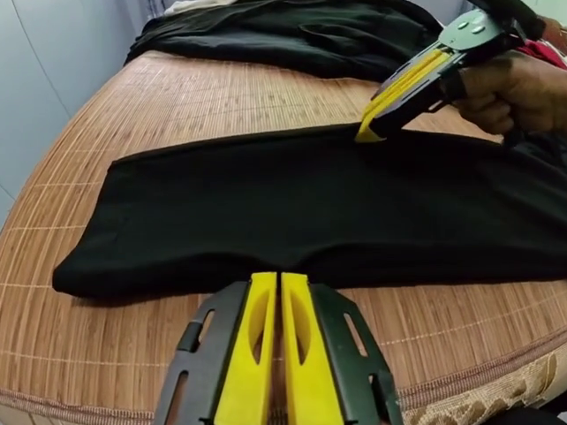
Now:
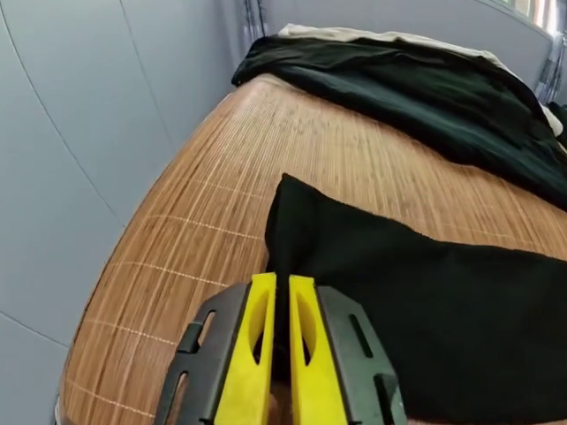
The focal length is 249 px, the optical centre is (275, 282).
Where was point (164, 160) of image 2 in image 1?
hidden
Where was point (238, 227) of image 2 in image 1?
[91, 180]
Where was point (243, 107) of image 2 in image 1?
[118, 84]
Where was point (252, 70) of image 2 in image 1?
[136, 49]
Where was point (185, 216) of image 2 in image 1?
[49, 185]
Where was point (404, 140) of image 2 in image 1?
[274, 72]
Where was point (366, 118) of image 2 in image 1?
[238, 64]
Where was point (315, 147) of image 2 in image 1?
[177, 99]
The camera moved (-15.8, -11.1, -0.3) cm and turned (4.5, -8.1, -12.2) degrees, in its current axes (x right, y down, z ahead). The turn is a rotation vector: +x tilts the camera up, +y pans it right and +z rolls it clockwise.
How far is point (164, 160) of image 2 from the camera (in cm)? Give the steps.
Same point in image 1: hidden, so can't triangulate
Depth by eye ≈ 155.6 cm
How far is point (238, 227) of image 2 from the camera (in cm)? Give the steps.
Same point in image 1: (91, 180)
Lens distortion: too large to triangulate
Depth by eye ≈ 37.8 cm
